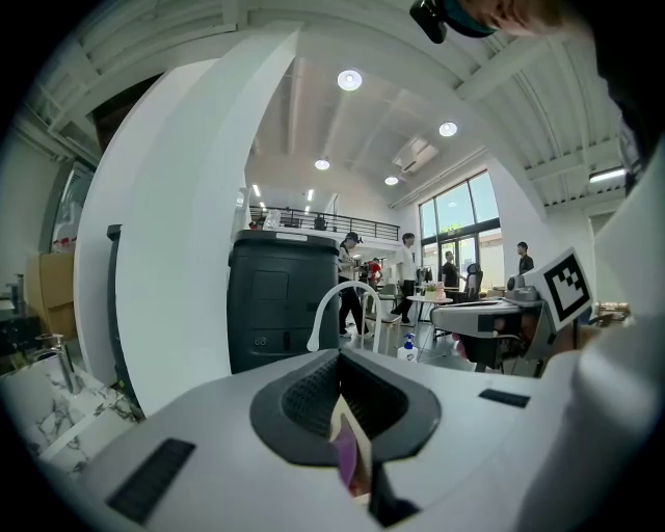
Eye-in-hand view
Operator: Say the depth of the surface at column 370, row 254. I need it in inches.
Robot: roughly 246.5 in
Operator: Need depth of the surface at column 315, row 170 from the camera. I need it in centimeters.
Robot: roughly 513.7 cm
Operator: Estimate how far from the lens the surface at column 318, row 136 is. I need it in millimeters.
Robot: roughly 4104 mm
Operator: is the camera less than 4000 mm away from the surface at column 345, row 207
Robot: no
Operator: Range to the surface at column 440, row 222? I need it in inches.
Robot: roughly 192.2 in
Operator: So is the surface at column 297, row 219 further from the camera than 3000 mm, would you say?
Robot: yes
